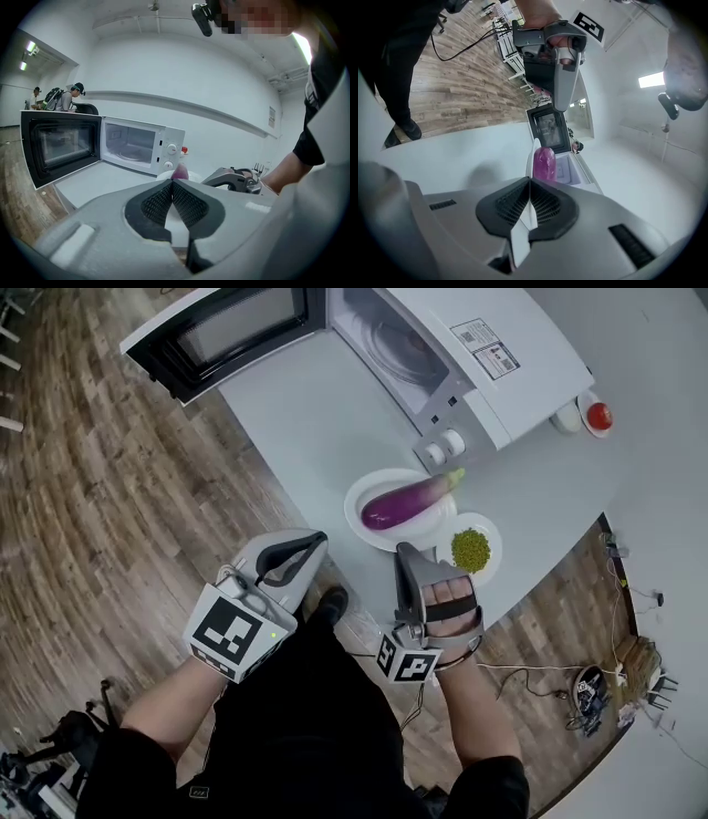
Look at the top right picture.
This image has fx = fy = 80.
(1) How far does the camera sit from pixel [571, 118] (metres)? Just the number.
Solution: 4.403
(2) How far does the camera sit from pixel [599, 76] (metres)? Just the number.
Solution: 1.743
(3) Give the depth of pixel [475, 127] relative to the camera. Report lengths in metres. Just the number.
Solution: 0.976
